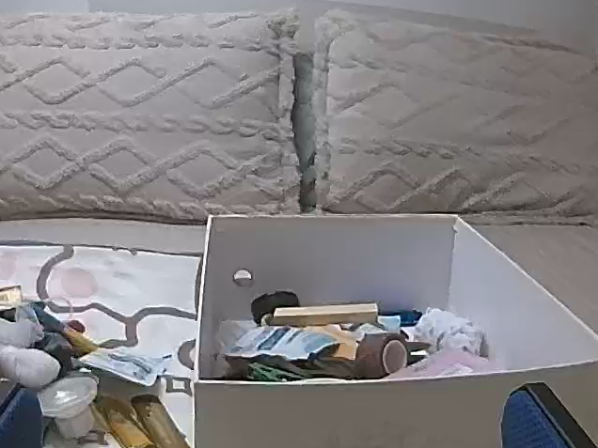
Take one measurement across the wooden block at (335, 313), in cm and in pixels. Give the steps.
True span ≈ 10.1 cm
Edges: (269, 317), (378, 312)
Span in the image = sqrt((378 - 269)^2 + (317 - 312)^2) = 109 px
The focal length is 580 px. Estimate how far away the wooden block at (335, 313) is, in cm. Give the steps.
Distance = focal length * true span / span in the image = 580 * 10.1 / 109 = 53.7 cm
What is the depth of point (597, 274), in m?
0.759
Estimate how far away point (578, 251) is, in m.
0.857
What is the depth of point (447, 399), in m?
0.298
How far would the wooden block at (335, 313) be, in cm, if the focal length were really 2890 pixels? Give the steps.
Distance = focal length * true span / span in the image = 2890 * 10.1 / 109 = 267.8 cm
